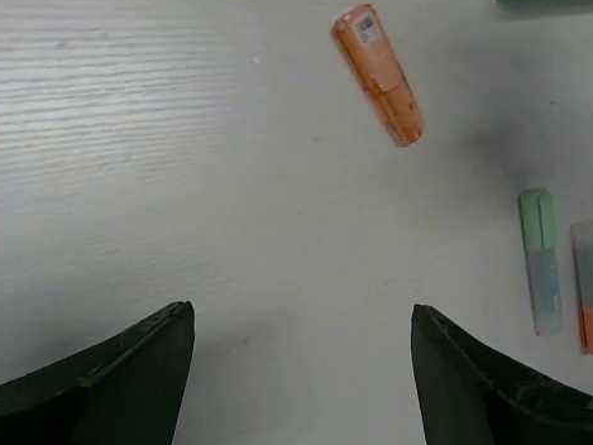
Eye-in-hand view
After a pan to centre the green highlighter at x=536, y=204 that stops halfway, on which side of centre does the green highlighter at x=536, y=204 remain, left or right?
[A] left
[B] right
B
With x counting up from the image's left edge, would assigning the green highlighter at x=536, y=204's x to the orange highlighter at x=359, y=34 by mistake give an x that is too small or too large?
[A] too large
[B] too small
A
Zoomed in at the top of this image and scrolling down, which of the orange highlighter at x=359, y=34 or the green highlighter at x=536, y=204 comes into view first?
[A] the green highlighter
[B] the orange highlighter
B
